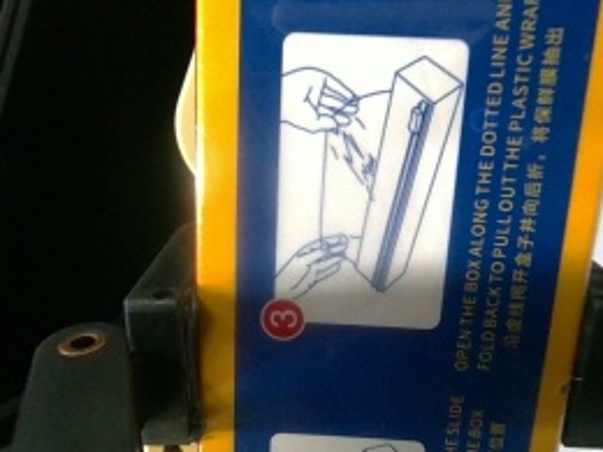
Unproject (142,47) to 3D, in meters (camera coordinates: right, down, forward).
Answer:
(-0.311, -0.351, 0.994)

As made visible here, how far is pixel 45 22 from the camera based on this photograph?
898 mm

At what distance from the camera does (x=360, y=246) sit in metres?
0.073

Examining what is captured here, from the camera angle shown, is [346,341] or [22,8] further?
[22,8]

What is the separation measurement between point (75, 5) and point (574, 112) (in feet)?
3.393

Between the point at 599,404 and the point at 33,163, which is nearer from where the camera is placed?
the point at 599,404

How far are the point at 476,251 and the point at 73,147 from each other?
1.027 meters

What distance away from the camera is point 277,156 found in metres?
0.071

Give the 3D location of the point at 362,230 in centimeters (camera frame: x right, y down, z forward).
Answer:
(0.9, 0.1, 7.2)

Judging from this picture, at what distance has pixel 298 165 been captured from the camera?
0.071m

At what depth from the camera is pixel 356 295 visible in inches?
2.92

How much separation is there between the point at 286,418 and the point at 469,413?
2.8 centimetres

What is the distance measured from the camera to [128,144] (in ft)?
3.371

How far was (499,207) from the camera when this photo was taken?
70 millimetres

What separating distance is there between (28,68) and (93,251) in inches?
14.42

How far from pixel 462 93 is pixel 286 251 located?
0.107 ft

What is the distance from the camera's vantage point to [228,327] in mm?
76

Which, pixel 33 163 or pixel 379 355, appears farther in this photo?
pixel 33 163

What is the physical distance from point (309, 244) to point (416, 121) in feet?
0.074

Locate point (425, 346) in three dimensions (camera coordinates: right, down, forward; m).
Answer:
(0.019, 0.018, 0.075)

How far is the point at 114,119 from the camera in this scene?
1002 millimetres
